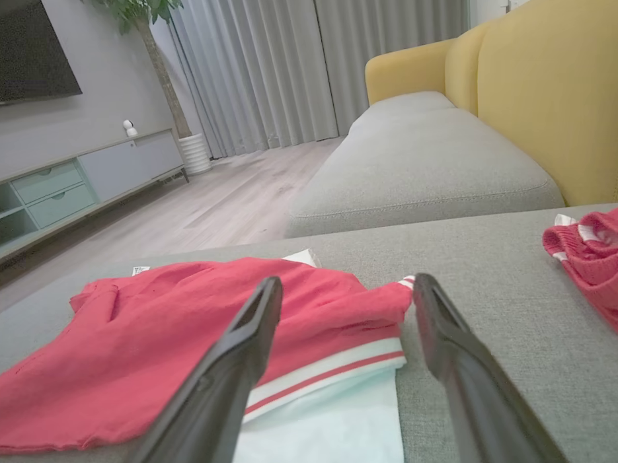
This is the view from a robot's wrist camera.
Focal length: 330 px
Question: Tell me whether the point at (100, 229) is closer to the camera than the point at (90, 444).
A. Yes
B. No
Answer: B.

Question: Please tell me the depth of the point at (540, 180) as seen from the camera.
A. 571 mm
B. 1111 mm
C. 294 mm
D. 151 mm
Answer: A.

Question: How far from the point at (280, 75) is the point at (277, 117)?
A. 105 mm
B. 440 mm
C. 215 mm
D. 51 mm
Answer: B.

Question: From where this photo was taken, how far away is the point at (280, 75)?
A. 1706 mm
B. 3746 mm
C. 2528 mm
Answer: B.

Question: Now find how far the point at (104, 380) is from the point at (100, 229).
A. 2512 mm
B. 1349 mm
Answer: A.

